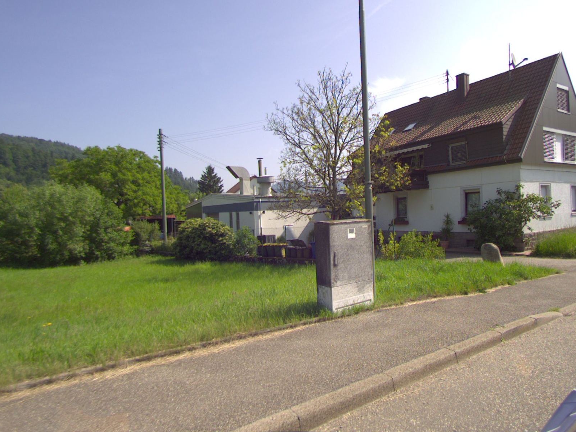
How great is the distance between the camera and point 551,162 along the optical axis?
1882 centimetres

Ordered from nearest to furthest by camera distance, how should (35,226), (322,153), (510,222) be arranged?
(322,153), (510,222), (35,226)

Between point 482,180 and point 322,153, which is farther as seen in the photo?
point 482,180

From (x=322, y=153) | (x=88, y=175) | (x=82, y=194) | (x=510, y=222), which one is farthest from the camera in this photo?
(x=88, y=175)

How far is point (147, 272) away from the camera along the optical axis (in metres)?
19.1

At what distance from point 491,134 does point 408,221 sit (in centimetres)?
717

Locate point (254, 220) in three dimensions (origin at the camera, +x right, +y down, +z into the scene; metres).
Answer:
(-2.57, 0.36, 27.51)

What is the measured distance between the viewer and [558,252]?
14.9 m

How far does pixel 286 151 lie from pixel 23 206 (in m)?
20.4

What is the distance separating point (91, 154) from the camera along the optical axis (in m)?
44.7

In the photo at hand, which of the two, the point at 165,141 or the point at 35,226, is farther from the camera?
the point at 165,141

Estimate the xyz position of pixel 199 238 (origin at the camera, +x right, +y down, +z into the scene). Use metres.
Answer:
(-5.47, 1.33, 22.21)

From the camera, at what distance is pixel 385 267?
10.2 m

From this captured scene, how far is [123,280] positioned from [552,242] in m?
18.8

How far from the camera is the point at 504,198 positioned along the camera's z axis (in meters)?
17.5

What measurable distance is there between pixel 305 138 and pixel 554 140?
13.9 m

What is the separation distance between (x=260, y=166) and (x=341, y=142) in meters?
14.3

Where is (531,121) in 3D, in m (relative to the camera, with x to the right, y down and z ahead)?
(12.43, -4.63, 17.86)

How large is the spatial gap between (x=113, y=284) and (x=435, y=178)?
18154mm

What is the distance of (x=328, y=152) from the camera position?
14193 millimetres

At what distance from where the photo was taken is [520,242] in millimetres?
17541

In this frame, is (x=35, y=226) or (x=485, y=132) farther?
(x=35, y=226)

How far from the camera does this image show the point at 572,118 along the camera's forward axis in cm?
1969
